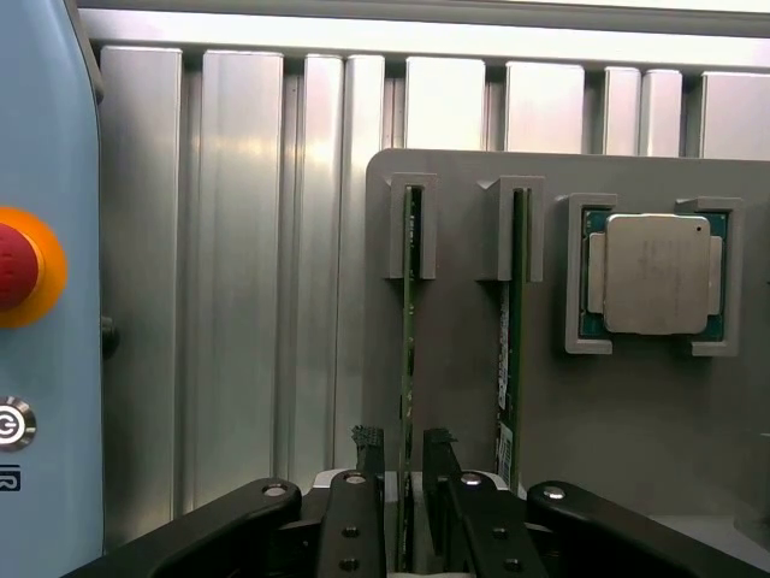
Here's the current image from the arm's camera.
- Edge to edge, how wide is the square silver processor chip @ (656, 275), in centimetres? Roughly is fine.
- About 4 cm.
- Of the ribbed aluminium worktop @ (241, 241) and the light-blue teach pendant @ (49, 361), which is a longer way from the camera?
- The more distant is the ribbed aluminium worktop.
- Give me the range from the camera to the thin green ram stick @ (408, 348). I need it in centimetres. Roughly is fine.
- It's 16 cm away.
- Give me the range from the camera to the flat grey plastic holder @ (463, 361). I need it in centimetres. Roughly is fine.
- 18 cm from the camera.
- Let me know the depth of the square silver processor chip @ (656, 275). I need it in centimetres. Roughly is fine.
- 17 cm or so.
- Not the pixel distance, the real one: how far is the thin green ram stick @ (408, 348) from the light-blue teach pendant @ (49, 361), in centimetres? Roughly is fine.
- Straight line: 12 cm.
